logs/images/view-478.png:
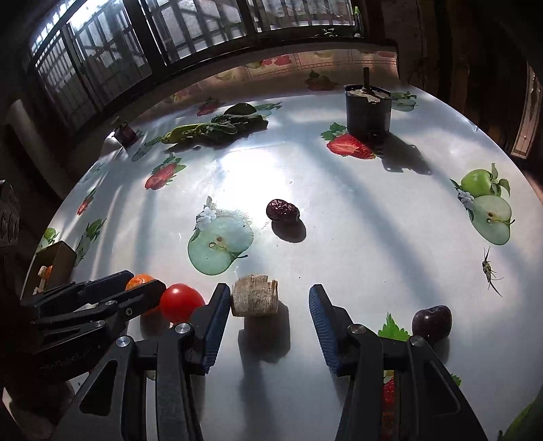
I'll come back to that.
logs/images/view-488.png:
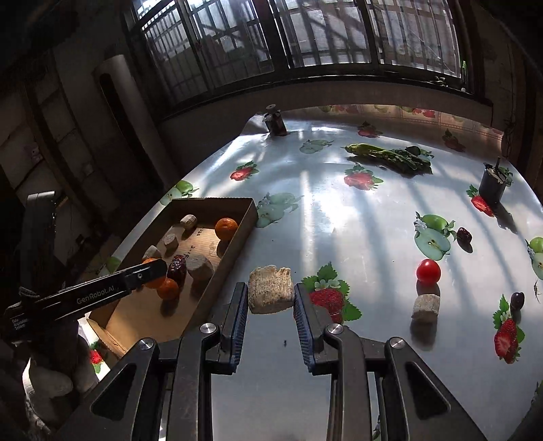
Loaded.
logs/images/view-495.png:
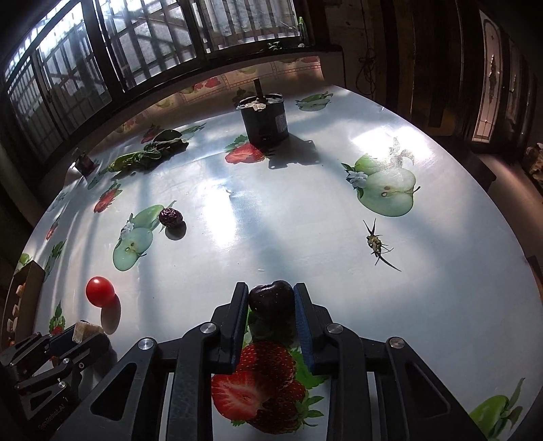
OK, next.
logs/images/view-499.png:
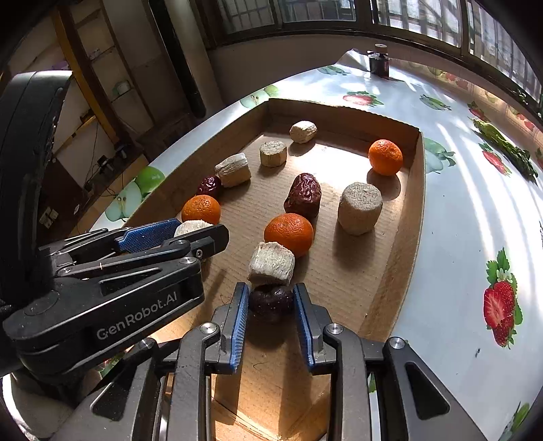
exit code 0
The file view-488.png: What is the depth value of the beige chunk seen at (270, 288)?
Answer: It's roughly 11.5 cm from the lens.
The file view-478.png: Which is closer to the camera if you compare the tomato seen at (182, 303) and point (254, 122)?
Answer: The tomato seen at (182, 303) sits closer.
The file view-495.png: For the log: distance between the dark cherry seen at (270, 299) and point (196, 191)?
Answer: The distance is about 16.4 cm.
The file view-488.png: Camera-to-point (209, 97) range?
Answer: 142.9 cm, roughly.
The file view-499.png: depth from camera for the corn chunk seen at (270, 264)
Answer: Approximately 11.7 cm.
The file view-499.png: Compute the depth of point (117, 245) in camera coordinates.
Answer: Roughly 11.7 cm.
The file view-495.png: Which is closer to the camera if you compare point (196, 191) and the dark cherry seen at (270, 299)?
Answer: It looks like the dark cherry seen at (270, 299) is nearer.
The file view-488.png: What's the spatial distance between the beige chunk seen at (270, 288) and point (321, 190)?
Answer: About 27.8 cm apart.
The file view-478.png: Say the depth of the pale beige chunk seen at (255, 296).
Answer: Approximately 11.2 cm.
